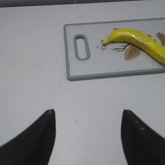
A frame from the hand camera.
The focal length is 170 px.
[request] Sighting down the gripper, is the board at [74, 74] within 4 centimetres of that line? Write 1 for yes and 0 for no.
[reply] 0
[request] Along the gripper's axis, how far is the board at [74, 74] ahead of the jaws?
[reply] About 29.6 centimetres, forward only.
